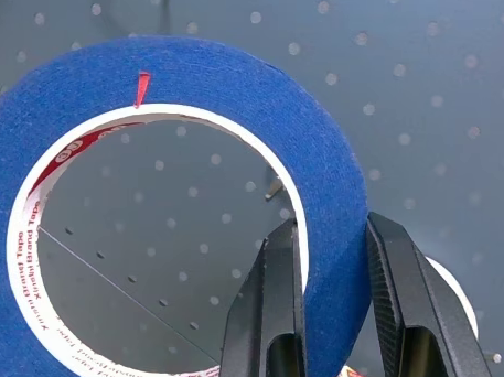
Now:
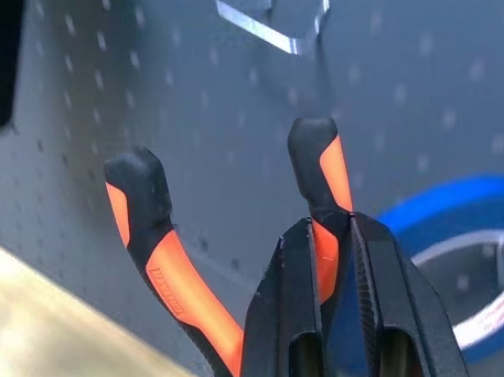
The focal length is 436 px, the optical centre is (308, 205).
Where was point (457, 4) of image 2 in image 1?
out of view
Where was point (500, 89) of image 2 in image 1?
[310, 60]
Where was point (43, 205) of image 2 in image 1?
out of view
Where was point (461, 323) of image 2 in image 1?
hidden
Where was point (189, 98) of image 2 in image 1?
[23, 14]
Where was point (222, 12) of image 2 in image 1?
out of view
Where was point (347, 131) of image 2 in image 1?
hidden
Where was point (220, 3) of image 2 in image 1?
out of view
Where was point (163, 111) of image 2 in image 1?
out of view
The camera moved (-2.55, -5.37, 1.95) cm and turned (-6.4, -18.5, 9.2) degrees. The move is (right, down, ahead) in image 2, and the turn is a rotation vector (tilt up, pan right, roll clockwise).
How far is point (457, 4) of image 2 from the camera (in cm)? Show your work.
Match in image 1: out of view, so can't triangulate
Depth by eye ≈ 18.0 cm
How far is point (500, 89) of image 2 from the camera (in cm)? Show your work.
Match in image 1: (310, 60)
Lens distortion: small
Corrected for the turn = (310, 60) rotated by (6.4, 18.5, -9.2) degrees = (429, -15)
Shift in y = -15 − 89 = -104 px
Pixels from centre = -15 − 205 = -220 px
Depth = (focal length × move down − pixels from centre × move ahead) ÷ shift = (436 × (-5.37) − (-220) × 1.95) ÷ (-104) = (-2341.32 − (-429)) ÷ (-104) = -1912.32 ÷ (-104) = 18.4 cm
